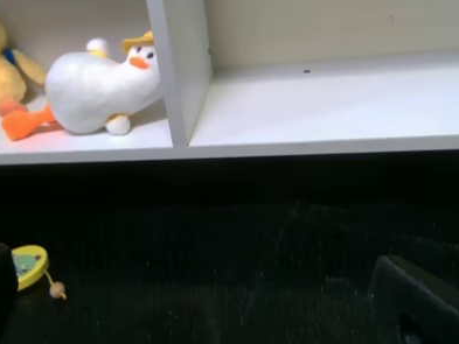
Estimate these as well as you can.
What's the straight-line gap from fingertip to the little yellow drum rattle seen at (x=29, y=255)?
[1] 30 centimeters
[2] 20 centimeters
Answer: 1
